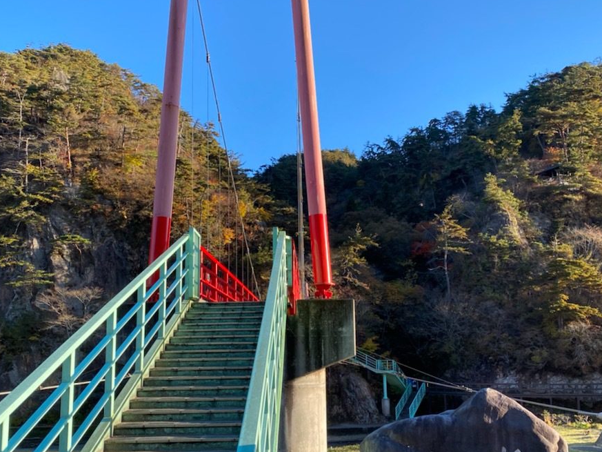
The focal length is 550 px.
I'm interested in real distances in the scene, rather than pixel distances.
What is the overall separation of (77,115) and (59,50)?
1862 centimetres

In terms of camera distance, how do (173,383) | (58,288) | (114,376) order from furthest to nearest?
1. (58,288)
2. (173,383)
3. (114,376)

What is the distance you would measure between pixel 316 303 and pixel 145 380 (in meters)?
4.15

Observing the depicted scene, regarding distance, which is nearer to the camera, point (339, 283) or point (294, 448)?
point (294, 448)

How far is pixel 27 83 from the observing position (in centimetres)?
3073

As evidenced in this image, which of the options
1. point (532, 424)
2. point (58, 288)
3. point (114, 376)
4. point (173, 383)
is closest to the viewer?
point (532, 424)

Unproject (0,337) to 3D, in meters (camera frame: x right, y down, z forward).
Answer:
(-13.74, 5.11, 25.41)

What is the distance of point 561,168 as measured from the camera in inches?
1386

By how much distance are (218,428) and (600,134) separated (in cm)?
4113

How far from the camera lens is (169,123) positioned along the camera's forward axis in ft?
37.5

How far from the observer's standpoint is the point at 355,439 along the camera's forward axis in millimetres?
21270

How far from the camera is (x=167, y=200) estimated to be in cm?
1094

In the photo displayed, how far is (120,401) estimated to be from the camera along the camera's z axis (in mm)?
5166

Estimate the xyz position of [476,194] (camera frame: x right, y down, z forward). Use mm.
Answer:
(11679, -2027, 36371)

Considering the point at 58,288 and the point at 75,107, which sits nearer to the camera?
the point at 58,288

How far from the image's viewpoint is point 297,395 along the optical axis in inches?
376

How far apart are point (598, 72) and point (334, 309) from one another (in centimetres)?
4761

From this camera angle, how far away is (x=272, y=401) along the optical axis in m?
4.33

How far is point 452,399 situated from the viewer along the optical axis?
27275mm

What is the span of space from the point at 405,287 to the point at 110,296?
15.7 metres

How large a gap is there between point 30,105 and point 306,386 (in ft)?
85.8

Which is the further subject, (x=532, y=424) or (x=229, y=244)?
(x=229, y=244)

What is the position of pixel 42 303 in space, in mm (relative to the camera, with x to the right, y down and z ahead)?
(-11591, 3502, 24978)
